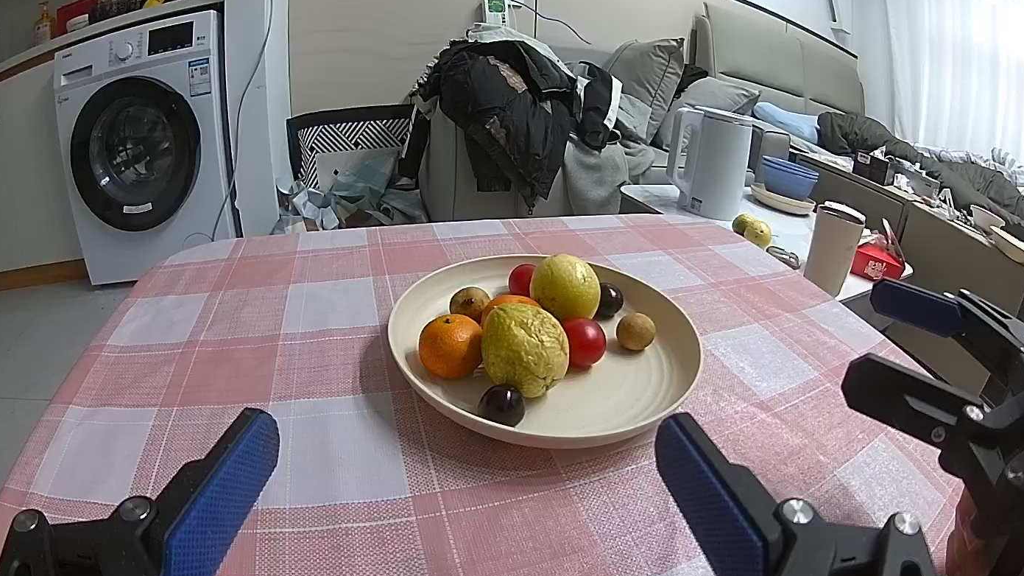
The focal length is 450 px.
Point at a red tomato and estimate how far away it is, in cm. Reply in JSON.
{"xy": [587, 339], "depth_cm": 30.5}
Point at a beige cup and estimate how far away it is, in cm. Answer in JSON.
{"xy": [836, 223], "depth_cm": 57.8}
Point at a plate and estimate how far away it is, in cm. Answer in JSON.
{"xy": [627, 392], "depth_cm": 28.3}
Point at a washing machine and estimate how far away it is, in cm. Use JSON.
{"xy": [140, 96], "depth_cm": 115.5}
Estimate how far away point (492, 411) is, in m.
0.26
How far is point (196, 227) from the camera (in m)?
1.49
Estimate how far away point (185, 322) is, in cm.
34.1
